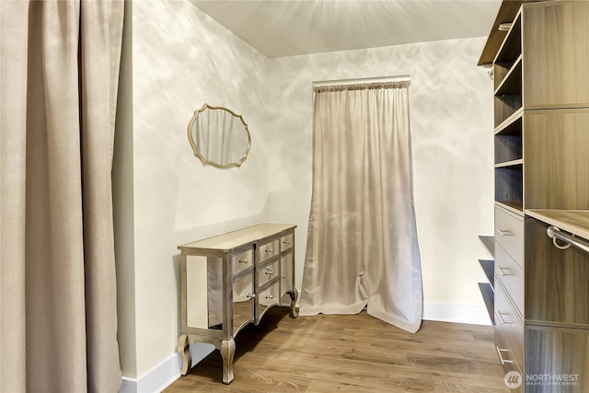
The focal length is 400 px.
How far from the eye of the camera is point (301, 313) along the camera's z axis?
372 cm

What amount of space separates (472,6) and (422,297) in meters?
2.37

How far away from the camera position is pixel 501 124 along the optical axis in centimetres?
242

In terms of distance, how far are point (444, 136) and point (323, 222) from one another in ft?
4.36

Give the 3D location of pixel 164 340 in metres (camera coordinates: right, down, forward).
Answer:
(-0.81, 0.89, 2.48)

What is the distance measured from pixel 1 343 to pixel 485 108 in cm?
357

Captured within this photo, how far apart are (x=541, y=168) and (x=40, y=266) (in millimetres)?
2240

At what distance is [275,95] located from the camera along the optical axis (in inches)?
158

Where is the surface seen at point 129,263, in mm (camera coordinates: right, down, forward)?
(-933, 380, 2262)

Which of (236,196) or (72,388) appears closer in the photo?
(72,388)

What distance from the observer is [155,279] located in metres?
2.41

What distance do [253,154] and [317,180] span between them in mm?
663

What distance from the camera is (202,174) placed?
288 cm

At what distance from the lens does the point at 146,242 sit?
7.67ft

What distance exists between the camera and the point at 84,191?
2.02 metres

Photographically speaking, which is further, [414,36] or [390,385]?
[414,36]

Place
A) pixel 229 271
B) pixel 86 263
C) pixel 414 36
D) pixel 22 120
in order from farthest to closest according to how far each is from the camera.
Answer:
1. pixel 414 36
2. pixel 229 271
3. pixel 86 263
4. pixel 22 120

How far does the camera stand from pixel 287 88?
13.0 ft

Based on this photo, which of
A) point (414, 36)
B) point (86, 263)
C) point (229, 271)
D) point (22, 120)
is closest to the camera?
point (22, 120)

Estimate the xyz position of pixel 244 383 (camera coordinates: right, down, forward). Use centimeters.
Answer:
(-31, 116, 249)

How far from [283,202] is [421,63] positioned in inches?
71.3

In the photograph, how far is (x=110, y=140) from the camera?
83.0 inches

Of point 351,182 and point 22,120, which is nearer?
point 22,120
